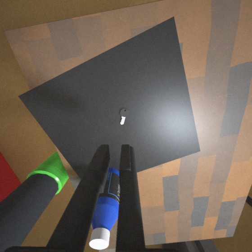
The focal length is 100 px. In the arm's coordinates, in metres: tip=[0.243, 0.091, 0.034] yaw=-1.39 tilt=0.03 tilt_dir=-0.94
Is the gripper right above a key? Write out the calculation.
Key: pixel (124, 115)
Going straight down, the gripper lands at: (120, 122)
Error right in the picture ≈ 0.009 m
Error up in the picture ≈ 0.019 m
Picture right, in the arm's axes = (cos(yaw), sin(yaw)) = (cos(-1.39), sin(-1.39)) = (0.180, -0.984)
Picture up, in the arm's axes = (-sin(yaw), cos(yaw)) = (0.984, 0.180)
Move = error right · picture right + error up · picture up = 0.009 · (0.180, -0.984) + 0.019 · (0.984, 0.180) = (0.020, -0.005) m
New position = tip + move = (0.243, 0.091) + (0.020, -0.005) = (0.263, 0.086) m
Distance to move = √(0.020² + (-0.005)²) = 0.021 m
Lined up (within 0.02 m)? 0.021 ≥ 0.02, so no
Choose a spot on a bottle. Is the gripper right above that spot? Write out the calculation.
Bottle: pixel (105, 211)
Going straight down, the gripper lands at: (120, 122)
Error right in the picture ≈ -0.026 m
Error up in the picture ≈ -0.135 m
Picture right, in the arm's axes = (cos(yaw), sin(yaw)) = (cos(-1.39), sin(-1.39)) = (0.180, -0.984)
Picture up, in the arm's axes = (-sin(yaw), cos(yaw)) = (0.984, 0.180)
Move = error right · picture right + error up · picture up = -0.026 · (0.180, -0.984) + (-0.135) · (0.984, 0.180) = (-0.138, 0.001) m
New position = tip + move = (0.243, 0.091) + (-0.138, 0.001) = (0.105, 0.092) m
Distance to move = √((-0.138)² + 0.001²) = 0.138 m
Lined up (within 0.02 m)? 0.138 ≥ 0.02, so no
